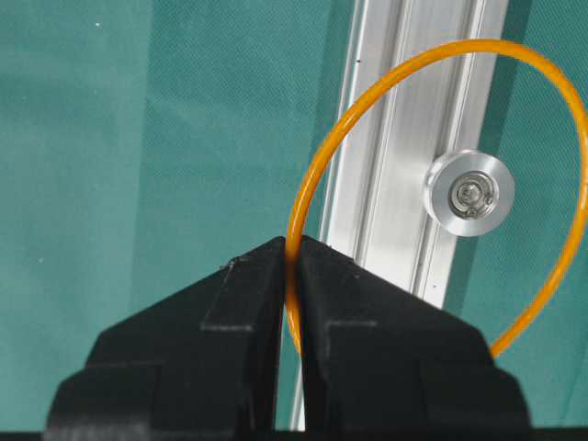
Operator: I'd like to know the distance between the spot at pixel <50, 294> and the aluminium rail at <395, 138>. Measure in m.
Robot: 0.180 m.
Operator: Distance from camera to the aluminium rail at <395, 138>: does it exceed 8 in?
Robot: Yes.
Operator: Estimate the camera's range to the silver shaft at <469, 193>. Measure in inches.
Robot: 8.8 in.
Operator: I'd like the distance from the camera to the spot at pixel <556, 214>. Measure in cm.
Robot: 29.8 cm.
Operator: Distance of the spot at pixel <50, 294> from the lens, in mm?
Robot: 291 mm.
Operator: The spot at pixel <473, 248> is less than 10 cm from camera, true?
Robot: No.
